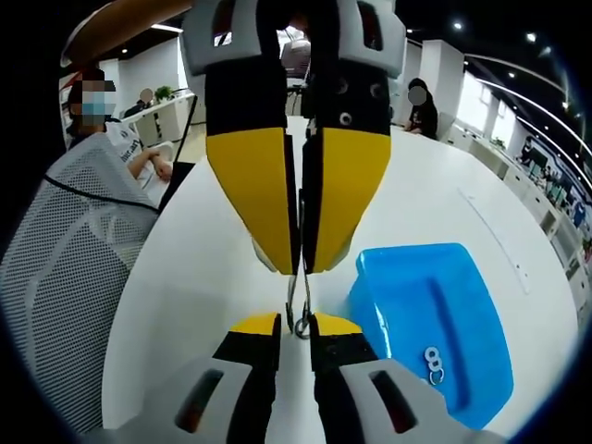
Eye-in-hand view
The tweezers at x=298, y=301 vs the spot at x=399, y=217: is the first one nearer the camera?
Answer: Yes
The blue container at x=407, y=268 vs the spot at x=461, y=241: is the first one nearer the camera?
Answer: Yes
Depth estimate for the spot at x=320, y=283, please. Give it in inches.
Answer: 6.7 in
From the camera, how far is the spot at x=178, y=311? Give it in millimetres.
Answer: 137 mm
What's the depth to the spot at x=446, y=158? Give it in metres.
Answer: 0.502 m
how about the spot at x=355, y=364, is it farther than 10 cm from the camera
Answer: No
